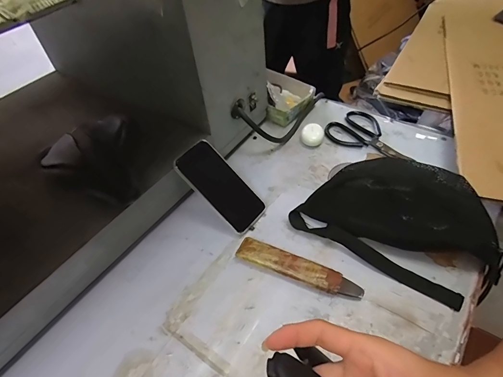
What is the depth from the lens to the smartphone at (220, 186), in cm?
54.1
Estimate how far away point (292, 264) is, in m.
0.47
